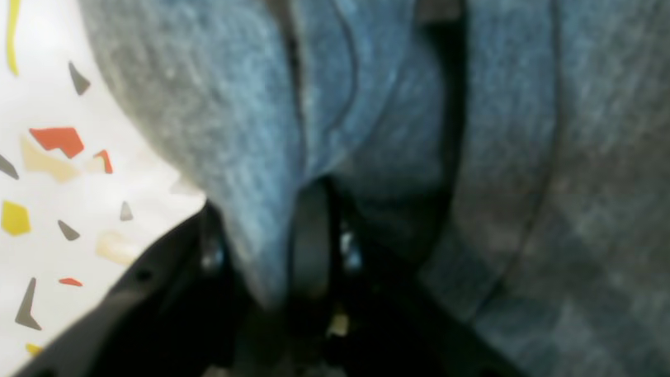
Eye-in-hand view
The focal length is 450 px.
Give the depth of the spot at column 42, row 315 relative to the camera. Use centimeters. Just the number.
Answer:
15.9
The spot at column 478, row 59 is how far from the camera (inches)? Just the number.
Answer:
4.0
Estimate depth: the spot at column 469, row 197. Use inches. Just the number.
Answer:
4.3
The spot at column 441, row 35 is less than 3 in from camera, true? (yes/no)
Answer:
No
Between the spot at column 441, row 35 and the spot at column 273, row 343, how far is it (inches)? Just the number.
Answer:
3.0
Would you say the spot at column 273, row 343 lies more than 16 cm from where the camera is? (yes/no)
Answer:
No
